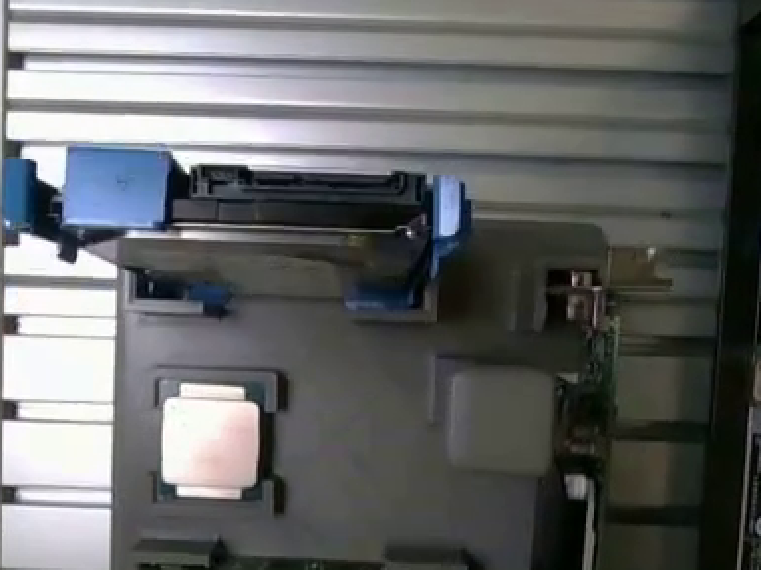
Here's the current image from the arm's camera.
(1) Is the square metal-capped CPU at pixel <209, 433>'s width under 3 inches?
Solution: yes
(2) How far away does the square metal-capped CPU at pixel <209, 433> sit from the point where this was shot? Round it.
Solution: 13 inches
